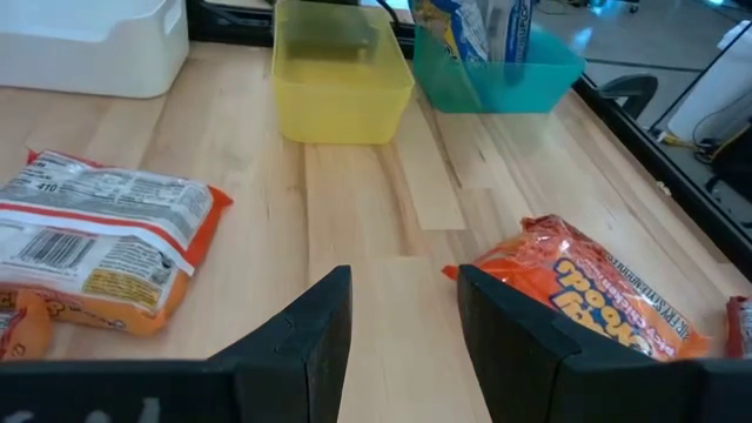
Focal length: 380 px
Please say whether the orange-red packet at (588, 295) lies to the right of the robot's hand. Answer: yes
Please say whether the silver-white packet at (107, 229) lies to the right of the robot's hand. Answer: no
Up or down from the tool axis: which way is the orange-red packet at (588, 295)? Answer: down
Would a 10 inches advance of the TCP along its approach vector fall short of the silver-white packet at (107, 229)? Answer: no
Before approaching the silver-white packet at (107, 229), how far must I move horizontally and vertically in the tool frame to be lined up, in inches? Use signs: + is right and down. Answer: -6.8, 1.3
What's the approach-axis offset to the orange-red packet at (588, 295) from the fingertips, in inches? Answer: 4.6
